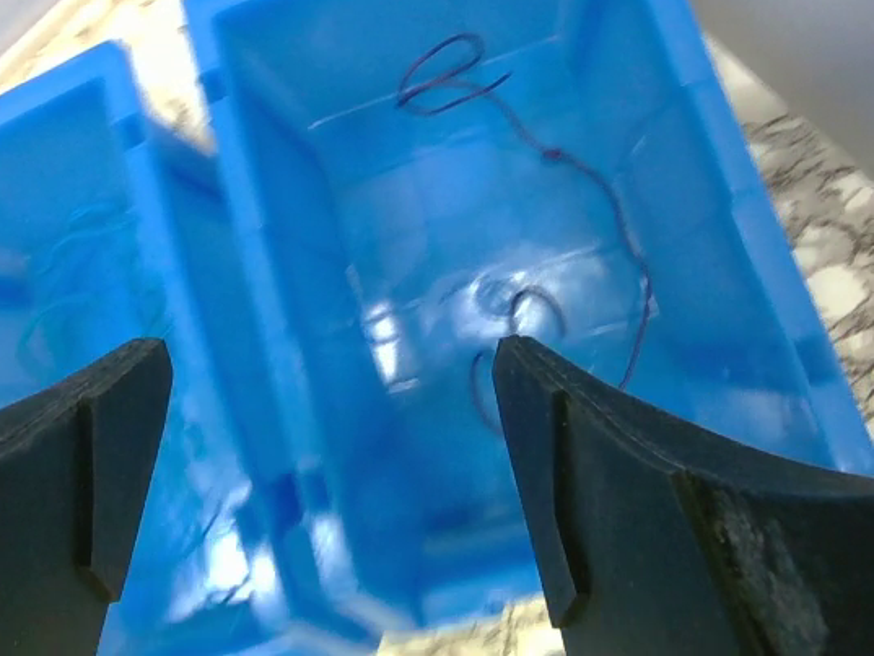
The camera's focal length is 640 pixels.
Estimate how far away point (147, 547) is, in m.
0.312
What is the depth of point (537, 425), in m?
0.120
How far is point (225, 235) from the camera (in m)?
0.254
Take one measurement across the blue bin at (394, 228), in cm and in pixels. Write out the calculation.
Actual size: about 14.9 cm
Edges: (261, 326), (745, 148)
Size in the image = sqrt((745 - 261)^2 + (326 - 148)^2) = 516 px
